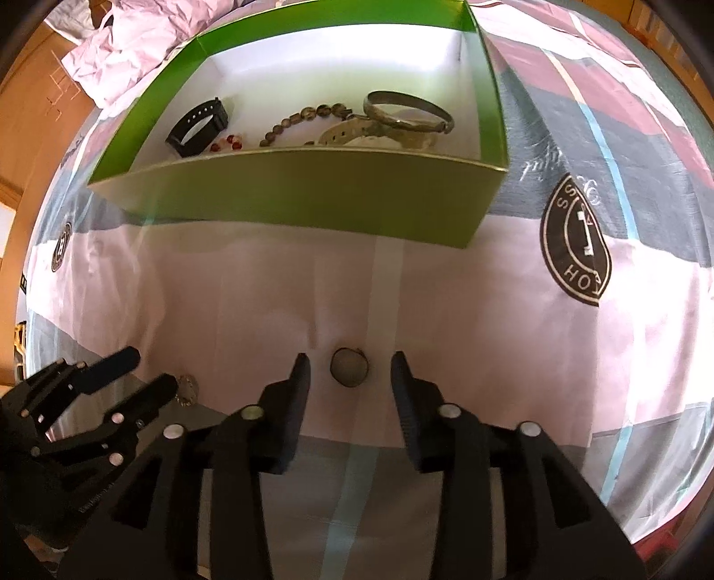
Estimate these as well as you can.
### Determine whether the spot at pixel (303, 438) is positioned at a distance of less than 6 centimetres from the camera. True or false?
false

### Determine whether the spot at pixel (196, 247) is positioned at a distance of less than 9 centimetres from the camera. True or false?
false

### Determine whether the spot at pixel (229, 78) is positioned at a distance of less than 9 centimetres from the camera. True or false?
false

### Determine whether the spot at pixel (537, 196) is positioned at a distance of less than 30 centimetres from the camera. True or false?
true

